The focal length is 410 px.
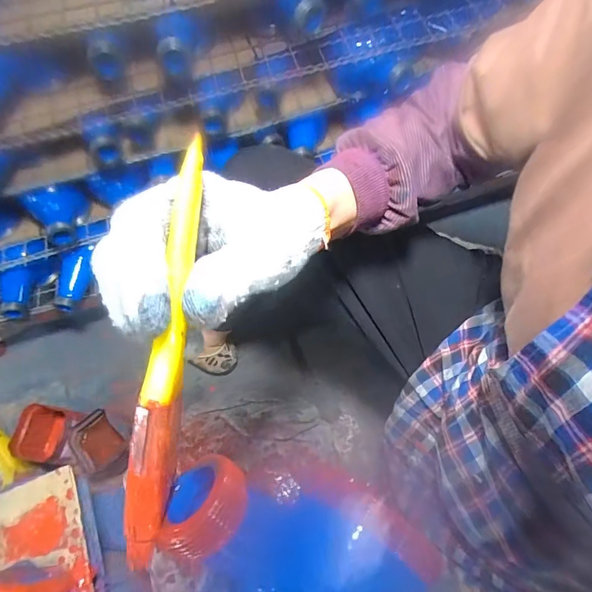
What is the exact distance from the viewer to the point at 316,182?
10.86 inches

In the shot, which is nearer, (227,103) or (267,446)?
(227,103)

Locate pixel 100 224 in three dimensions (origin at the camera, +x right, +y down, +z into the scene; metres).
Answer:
(-0.338, -0.123, 0.700)

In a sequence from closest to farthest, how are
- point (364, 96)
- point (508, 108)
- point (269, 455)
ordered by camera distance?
point (508, 108), point (364, 96), point (269, 455)

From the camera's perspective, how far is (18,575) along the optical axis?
43.5 centimetres

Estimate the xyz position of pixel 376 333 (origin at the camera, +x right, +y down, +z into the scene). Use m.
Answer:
(0.086, 0.040, 0.432)

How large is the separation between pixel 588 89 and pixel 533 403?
17.6cm

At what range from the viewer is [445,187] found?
0.35m

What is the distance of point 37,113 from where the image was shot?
49.7 cm

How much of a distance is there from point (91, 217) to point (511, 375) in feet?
2.21

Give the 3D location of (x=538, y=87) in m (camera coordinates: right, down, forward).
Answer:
(0.145, -0.125, 0.242)

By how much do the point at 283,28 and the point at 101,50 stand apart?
0.715 ft

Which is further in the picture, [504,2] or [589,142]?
[504,2]

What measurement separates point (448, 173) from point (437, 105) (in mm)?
54

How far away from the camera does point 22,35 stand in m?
0.43

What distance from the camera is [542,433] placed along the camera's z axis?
24.8cm

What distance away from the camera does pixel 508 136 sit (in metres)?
0.27

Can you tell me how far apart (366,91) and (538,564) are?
583 mm

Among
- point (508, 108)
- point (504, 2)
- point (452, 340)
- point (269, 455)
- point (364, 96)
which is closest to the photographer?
point (508, 108)

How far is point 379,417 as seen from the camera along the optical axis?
29.18 inches

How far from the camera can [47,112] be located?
49.9 centimetres

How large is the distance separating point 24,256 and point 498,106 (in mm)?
707

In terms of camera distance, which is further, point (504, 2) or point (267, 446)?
point (267, 446)
